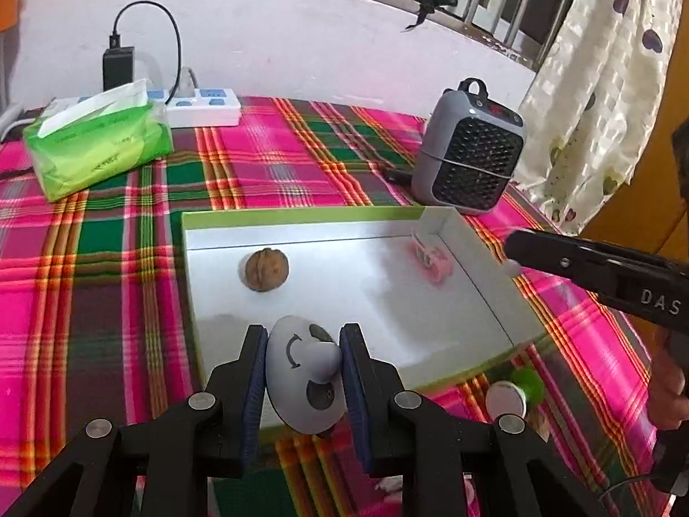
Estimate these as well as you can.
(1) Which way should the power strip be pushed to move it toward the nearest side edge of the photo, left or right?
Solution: left
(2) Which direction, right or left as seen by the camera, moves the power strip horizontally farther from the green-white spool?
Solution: left
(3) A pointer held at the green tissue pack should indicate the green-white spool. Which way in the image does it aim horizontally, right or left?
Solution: right
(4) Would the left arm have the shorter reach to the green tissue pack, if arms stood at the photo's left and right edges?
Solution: yes
